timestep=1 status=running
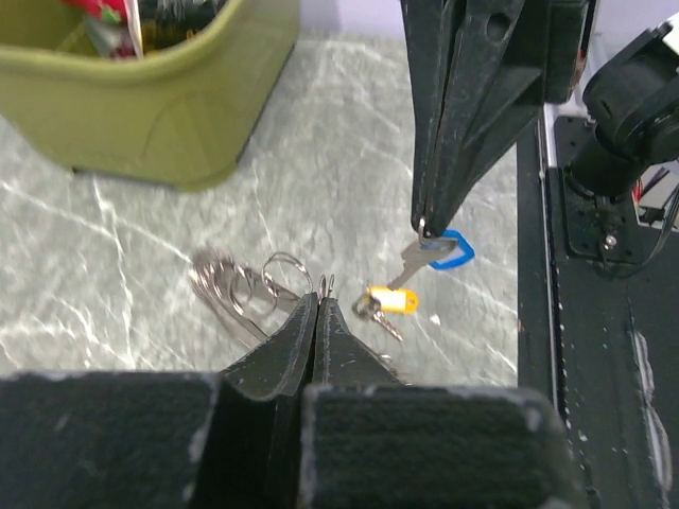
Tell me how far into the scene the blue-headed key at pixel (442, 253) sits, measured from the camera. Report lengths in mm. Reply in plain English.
I'd estimate 188 millimeters.

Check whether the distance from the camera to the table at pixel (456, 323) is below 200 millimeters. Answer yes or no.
no

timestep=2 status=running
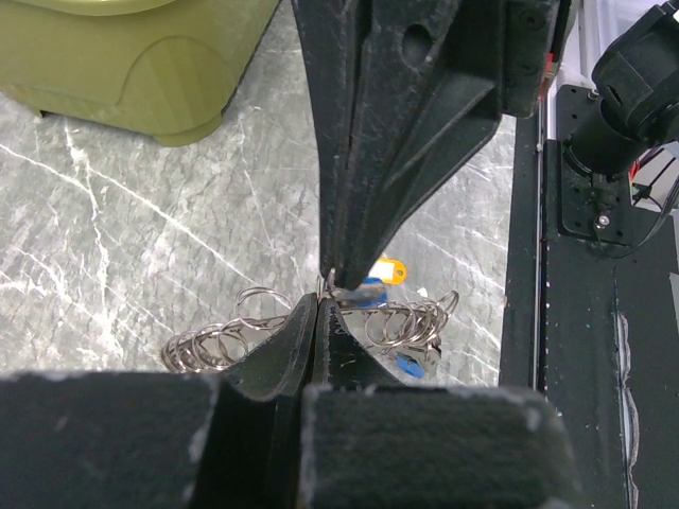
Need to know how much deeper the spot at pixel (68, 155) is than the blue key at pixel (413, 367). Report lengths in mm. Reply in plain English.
Estimated 71 millimeters.

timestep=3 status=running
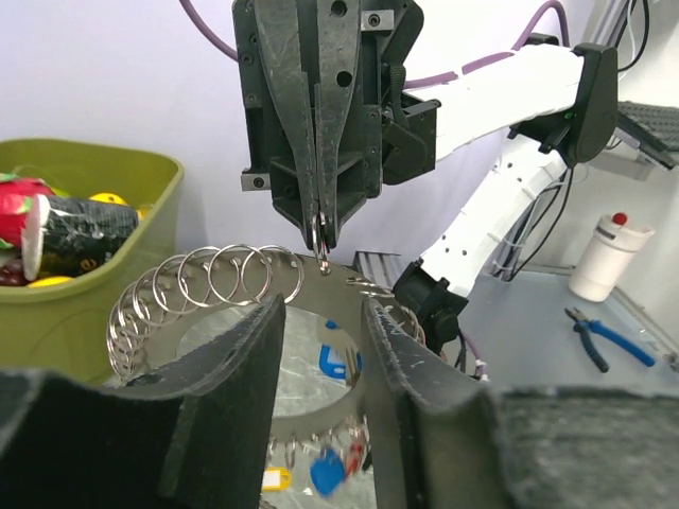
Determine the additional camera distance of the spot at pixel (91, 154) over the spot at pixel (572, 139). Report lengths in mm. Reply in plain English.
Around 228 millimeters deeper.

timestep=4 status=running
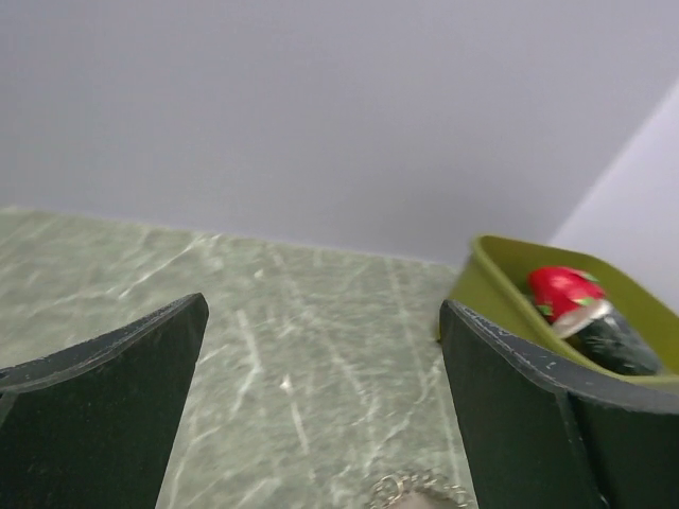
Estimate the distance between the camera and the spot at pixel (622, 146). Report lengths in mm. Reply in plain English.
The spot at pixel (622, 146) sits about 796 millimeters away.

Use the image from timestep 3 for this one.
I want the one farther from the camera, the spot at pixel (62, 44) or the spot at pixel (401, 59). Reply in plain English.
It's the spot at pixel (62, 44).

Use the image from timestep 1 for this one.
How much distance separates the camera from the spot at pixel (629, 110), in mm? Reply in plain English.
It's roughly 331 millimeters from the lens.

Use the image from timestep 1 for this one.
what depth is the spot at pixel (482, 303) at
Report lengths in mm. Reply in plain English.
Close to 381 millimeters.

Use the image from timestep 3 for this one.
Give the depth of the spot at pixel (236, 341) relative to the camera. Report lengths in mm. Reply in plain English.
The spot at pixel (236, 341) sits about 99 millimeters away.

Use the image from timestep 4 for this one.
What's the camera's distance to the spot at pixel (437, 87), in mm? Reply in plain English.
Somewhere near 617 millimeters.

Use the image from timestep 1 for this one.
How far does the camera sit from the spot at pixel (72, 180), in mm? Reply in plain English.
Roughly 463 millimeters.

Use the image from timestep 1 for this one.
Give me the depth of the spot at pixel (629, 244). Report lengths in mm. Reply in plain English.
I'd say 398 millimeters.

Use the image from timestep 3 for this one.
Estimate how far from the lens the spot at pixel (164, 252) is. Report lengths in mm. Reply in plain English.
Close to 627 millimeters.

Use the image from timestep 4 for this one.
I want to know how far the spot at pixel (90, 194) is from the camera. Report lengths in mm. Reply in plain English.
I'd estimate 570 millimeters.

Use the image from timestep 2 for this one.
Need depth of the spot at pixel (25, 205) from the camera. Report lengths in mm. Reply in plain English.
About 384 millimeters from the camera.

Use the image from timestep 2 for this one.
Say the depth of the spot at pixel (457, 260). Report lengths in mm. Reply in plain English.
Roughly 382 millimeters from the viewpoint.

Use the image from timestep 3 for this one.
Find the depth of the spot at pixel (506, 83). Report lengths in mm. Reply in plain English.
The spot at pixel (506, 83) sits about 366 millimeters away.

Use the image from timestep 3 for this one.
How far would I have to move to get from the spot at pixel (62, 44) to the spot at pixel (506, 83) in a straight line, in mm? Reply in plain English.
Around 627 millimeters, point to point.

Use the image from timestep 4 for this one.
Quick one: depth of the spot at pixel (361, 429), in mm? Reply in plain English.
It's 470 millimeters away.

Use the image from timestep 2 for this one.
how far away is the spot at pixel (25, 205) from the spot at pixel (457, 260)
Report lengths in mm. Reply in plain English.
Straight line: 405 millimeters.

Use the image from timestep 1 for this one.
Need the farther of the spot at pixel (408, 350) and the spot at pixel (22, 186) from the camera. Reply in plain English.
The spot at pixel (22, 186), by depth.

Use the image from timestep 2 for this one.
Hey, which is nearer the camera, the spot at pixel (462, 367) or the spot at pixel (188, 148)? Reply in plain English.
The spot at pixel (462, 367) is the nearer one.

